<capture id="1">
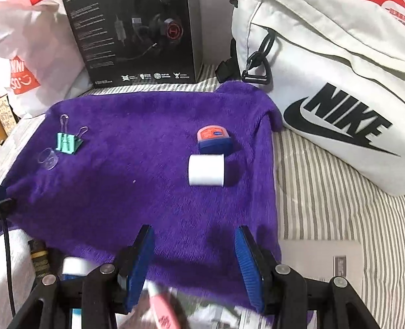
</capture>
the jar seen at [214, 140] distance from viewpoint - 20.2 centimetres.
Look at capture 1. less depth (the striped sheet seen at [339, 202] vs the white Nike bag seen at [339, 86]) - The white Nike bag.
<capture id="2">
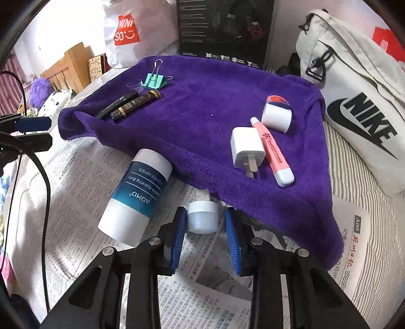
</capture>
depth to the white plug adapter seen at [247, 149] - 12.1 centimetres.
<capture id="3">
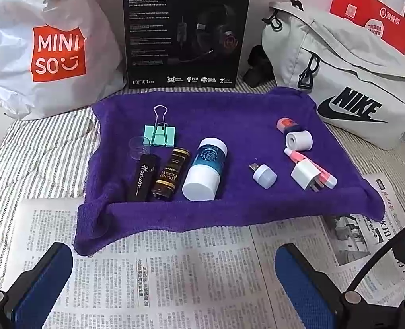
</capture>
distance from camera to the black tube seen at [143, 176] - 27.0 centimetres.
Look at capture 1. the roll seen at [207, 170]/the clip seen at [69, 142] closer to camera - The roll.
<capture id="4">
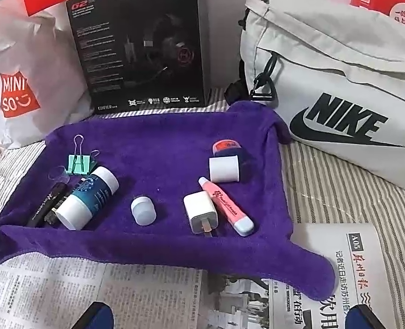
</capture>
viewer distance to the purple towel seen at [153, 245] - 21.8 centimetres.
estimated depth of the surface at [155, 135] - 38.1 centimetres.
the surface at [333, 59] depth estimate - 28.7 centimetres.
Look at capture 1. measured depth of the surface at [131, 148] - 23.1 centimetres.
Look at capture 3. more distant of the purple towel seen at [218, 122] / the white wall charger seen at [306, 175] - The purple towel.
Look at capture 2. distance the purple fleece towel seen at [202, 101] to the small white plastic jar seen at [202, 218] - 16.1 centimetres.
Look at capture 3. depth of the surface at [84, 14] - 24.5 centimetres.
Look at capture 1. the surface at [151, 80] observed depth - 32.4 centimetres.
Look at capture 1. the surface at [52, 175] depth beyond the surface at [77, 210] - 3.2 centimetres.
